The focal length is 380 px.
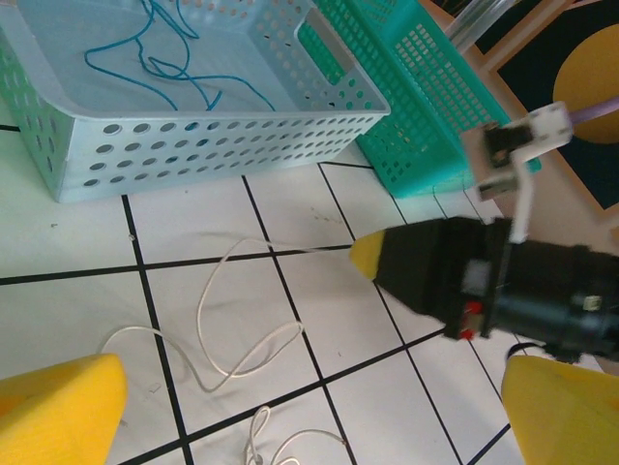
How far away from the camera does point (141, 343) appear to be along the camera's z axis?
20.8cm

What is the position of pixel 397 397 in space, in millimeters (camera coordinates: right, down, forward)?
(69, 126, 294)

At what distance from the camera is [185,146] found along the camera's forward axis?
0.229 metres

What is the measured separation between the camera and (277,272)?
28.9cm

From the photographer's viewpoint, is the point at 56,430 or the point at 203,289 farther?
the point at 203,289

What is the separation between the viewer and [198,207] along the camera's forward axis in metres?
0.278

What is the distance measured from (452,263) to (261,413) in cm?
14.3

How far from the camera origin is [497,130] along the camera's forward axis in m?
0.220

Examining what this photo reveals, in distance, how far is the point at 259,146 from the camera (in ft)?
0.926

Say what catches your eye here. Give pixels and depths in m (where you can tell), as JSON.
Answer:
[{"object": "white tiled table", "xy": [67, 242], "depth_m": 0.212}, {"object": "dark blue cable", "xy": [170, 69]}, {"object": "whitish cable", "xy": [199, 315]}]

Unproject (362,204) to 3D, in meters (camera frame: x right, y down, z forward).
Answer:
(0.058, -0.031, 0.405)

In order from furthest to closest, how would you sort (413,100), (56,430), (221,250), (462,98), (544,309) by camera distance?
(462,98) > (413,100) > (221,250) > (544,309) > (56,430)

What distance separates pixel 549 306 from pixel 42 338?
0.253 meters

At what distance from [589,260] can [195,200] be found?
0.809ft

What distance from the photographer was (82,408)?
0.078 m

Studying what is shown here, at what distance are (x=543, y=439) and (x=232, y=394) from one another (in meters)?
0.177

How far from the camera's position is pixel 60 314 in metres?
0.193
